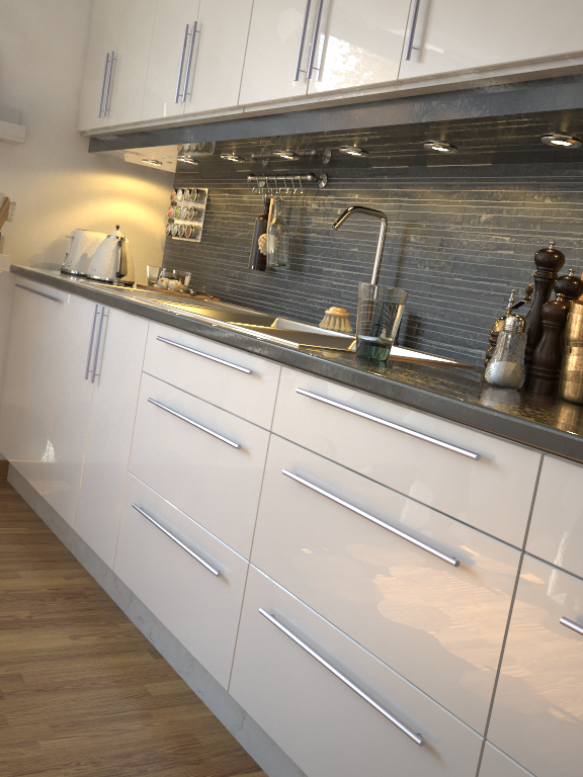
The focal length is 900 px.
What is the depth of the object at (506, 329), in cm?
168.6
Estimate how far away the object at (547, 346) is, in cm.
163.7
